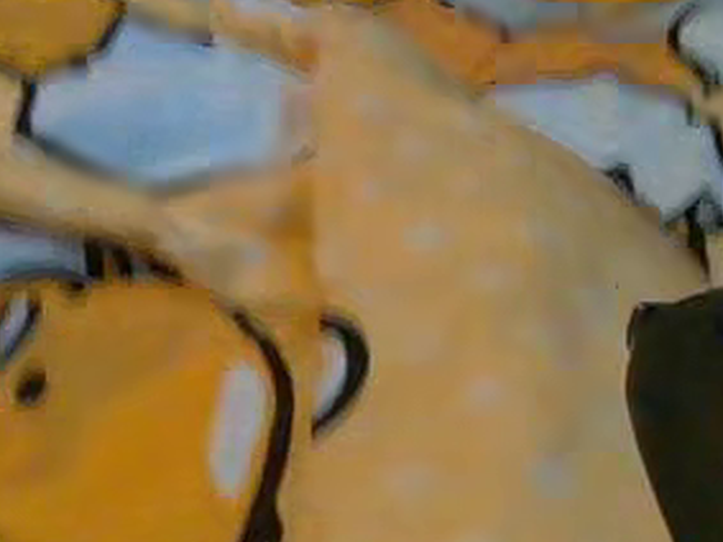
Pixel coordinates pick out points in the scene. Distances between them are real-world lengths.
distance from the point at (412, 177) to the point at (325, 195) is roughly 2.9 cm
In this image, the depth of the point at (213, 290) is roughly 33.4 cm.
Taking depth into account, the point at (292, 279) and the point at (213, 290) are 2.6 cm apart.
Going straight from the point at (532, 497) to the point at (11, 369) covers 16.4 cm.
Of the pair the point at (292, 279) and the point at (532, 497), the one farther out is the point at (292, 279).
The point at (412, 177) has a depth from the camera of 32.4 cm.
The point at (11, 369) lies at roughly 31.0 cm from the camera.
